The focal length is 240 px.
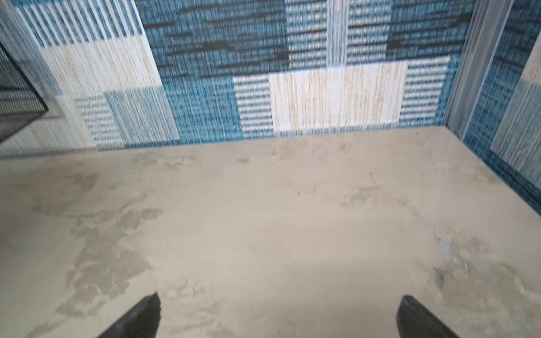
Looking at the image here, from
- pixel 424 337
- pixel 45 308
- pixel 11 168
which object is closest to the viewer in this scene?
pixel 424 337

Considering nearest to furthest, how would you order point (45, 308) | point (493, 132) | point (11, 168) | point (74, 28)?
1. point (45, 308)
2. point (493, 132)
3. point (74, 28)
4. point (11, 168)

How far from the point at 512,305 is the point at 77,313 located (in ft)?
1.333

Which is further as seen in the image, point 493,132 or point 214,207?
point 493,132

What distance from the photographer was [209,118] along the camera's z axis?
20.44 inches

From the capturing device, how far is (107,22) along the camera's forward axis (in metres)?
0.441

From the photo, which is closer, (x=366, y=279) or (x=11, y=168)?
(x=366, y=279)

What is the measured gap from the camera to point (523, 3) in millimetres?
327

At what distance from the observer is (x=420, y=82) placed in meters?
0.446

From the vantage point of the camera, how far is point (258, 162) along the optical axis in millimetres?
420

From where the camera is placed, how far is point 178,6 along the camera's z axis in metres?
0.420

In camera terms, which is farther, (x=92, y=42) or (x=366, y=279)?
(x=92, y=42)

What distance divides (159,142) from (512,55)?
64.8 centimetres

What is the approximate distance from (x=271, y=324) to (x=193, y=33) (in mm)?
442

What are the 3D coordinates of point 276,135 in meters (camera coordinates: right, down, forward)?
(0.013, -0.068, 0.527)

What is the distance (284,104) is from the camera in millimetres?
491

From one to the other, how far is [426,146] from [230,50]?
377 millimetres

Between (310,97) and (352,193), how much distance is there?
0.732 ft

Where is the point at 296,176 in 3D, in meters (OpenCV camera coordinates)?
(0.042, 0.012, 0.377)

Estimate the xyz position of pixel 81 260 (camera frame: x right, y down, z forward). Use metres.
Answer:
(-0.228, 0.104, 0.298)

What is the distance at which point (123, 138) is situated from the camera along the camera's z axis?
21.88 inches

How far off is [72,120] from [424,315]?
2.245 feet

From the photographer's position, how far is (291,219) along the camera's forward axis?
308 mm
